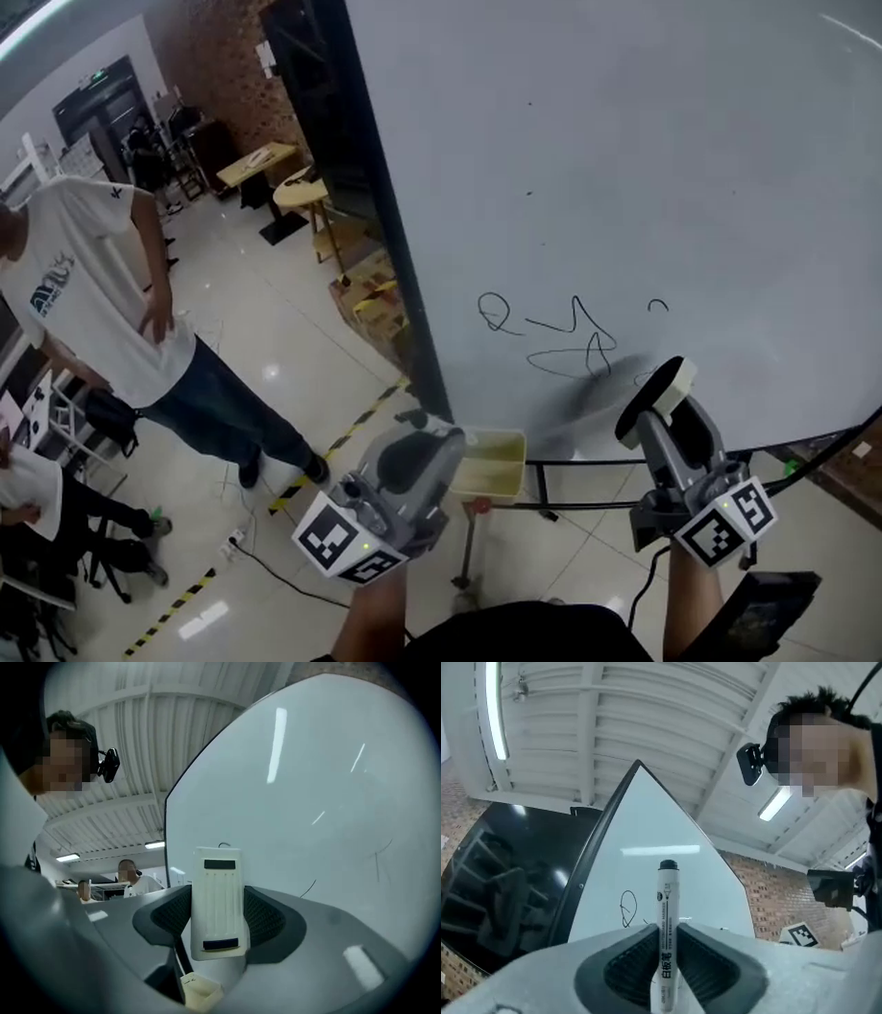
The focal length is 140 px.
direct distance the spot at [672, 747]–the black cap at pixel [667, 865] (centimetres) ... 171
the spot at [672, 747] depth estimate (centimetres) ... 147
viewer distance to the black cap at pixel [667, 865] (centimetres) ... 10
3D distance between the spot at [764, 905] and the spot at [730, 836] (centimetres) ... 123
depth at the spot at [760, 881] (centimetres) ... 179
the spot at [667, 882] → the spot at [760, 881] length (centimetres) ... 230
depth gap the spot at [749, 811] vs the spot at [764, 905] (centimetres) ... 44
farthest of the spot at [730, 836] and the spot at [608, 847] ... spot at [730, 836]
